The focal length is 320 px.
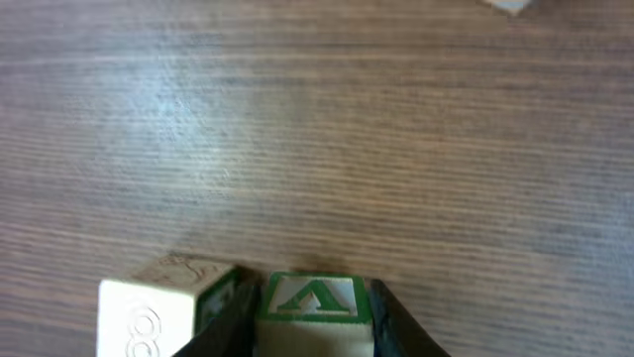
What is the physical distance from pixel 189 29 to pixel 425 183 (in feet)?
0.329

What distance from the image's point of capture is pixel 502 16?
0.328 feet

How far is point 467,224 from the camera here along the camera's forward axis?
0.104 m

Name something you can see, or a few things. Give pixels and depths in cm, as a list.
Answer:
- lettered cube [313,302]: 8.4 cm
- cream cube [158,315]: 8.9 cm

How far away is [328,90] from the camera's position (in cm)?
11.0

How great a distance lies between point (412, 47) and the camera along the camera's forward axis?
0.344 ft

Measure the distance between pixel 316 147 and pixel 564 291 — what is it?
0.091 m

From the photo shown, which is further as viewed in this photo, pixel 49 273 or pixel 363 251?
pixel 49 273

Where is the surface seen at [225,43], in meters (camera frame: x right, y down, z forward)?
(-0.032, -0.048, 0.115)

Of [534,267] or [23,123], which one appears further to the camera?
[23,123]

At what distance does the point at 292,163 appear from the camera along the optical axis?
0.369ft

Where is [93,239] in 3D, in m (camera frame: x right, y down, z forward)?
(-0.087, 0.025, 0.126)

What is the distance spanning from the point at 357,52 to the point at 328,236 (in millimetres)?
63

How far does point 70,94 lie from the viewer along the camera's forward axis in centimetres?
12.6

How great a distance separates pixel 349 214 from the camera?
11.0cm

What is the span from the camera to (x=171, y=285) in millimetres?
93

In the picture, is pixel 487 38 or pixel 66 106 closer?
pixel 487 38

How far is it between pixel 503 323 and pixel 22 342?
0.187 metres
